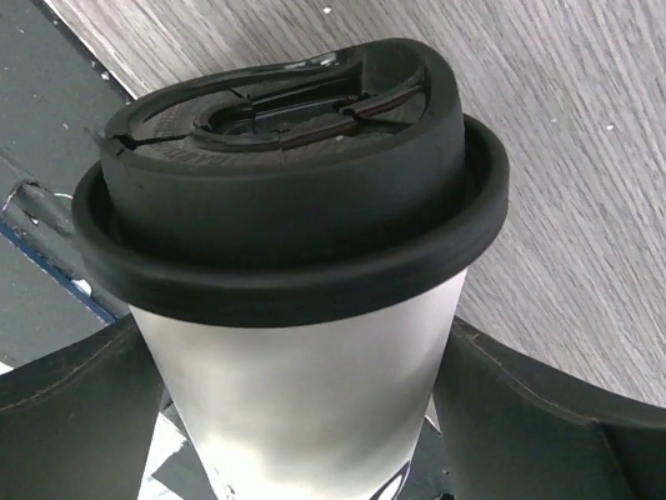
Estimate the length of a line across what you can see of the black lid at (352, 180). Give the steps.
Physical size ≈ 8.0 cm
Edge pixels: (79, 237), (502, 150)
Size in pixels = √((502 - 79)² + (237 - 150)²) = 432 px
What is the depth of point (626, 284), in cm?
17.5
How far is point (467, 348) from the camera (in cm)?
11.1
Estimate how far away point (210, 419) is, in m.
0.10
